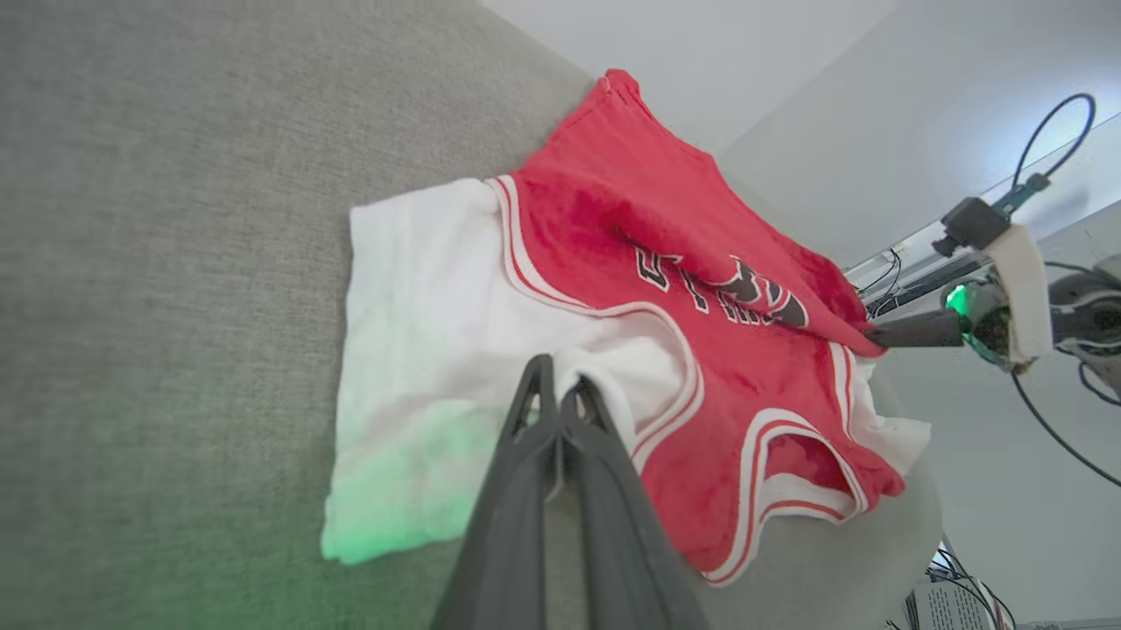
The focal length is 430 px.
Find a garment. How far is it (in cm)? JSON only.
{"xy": [632, 234], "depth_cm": 21.4}
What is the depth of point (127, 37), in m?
0.125
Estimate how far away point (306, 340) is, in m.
0.116
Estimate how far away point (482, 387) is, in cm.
12.8
